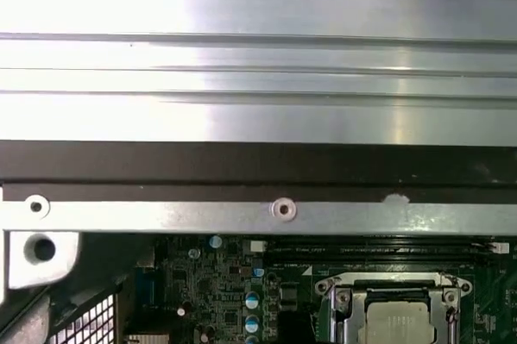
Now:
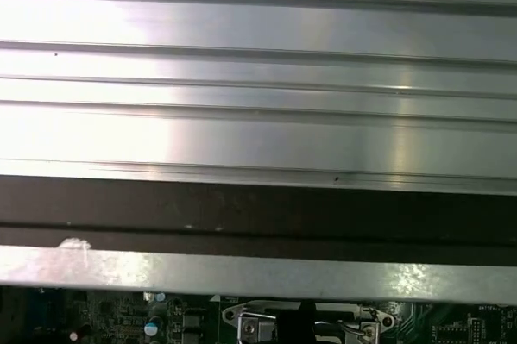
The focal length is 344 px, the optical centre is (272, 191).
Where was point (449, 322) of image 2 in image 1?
out of view
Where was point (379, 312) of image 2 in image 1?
[459, 279]
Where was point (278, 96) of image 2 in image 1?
[352, 81]
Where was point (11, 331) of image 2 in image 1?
[128, 308]
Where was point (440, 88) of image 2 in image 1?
[505, 69]
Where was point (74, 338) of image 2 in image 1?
[182, 313]
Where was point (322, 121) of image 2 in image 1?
[394, 103]
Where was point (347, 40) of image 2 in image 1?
[416, 26]
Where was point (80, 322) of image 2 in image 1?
[181, 299]
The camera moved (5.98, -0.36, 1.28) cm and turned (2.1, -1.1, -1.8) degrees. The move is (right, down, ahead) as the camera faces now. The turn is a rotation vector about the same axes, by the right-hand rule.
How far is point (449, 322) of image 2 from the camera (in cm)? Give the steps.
In image 1: out of view, so can't triangulate
Depth by eye: about 20.7 cm
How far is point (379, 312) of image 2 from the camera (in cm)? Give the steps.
In image 1: (459, 279)
Lens distortion: small
With the camera's turn undone = (459, 279) rotated by (-2.1, 1.1, 1.8) degrees = (467, 300)
Shift in x = 467 - 379 = 88 px
Pixels from centre = 467 - 272 = 195 px
Depth = (focal length * move right - pixels from centre * move ahead) / shift = (344 * 5.98 - 195 * 1.28) / 88 = (2057.12 - 249.6) / 88 = 1807.52 / 88 = 20.5 cm
